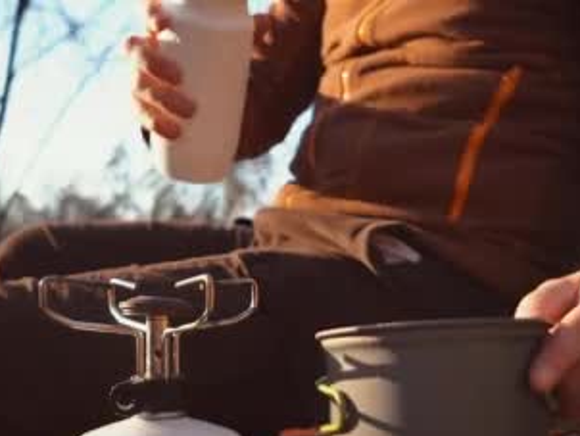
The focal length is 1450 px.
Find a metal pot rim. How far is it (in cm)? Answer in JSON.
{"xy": [438, 327], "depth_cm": 87.3}
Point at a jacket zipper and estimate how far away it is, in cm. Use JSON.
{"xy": [481, 141], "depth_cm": 118.2}
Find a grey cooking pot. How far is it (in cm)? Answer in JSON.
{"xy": [438, 429], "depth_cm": 88.9}
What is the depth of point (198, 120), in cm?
116.5
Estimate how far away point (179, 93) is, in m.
1.16
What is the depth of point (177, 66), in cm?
114.7
